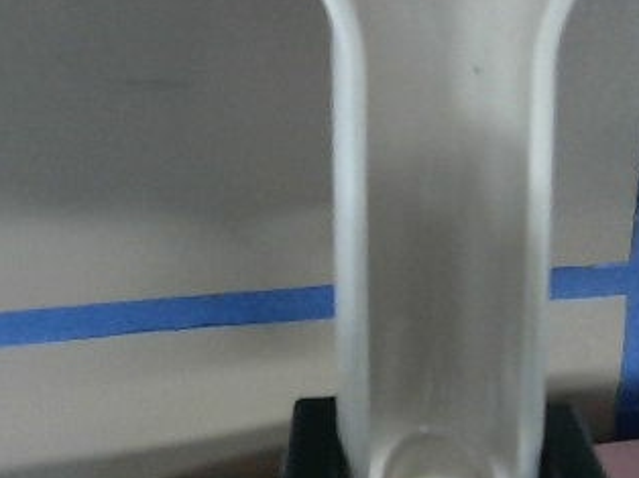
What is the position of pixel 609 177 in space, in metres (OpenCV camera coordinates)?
(0.065, -0.014, 0.209)

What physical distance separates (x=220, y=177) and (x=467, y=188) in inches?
2.95

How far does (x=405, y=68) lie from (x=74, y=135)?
0.281ft

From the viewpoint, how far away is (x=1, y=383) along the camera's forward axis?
0.738ft

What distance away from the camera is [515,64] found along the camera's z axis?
5.51 inches

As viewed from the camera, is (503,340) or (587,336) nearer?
(503,340)

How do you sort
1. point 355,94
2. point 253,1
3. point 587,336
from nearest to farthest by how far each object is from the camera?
point 355,94 → point 253,1 → point 587,336

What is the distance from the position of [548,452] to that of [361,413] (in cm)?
2.9

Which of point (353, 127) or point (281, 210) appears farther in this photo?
point (281, 210)

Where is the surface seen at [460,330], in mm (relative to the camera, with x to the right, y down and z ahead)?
(22, 14, 147)

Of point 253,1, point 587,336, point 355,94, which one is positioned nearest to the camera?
point 355,94

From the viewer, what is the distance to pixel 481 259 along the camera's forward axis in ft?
0.48

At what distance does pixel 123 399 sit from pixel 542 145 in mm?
131

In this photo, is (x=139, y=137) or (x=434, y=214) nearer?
(x=434, y=214)

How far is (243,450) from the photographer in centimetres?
23.6

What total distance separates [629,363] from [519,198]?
0.348ft

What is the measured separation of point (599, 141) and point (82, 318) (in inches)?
4.85

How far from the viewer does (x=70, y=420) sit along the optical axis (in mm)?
230

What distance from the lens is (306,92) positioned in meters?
0.20

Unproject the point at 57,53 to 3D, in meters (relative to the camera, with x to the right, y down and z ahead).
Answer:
(-0.053, -0.037, 0.193)

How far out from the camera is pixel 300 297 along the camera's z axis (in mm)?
219

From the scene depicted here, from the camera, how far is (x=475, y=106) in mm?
144

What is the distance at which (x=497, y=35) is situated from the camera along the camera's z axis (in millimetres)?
142
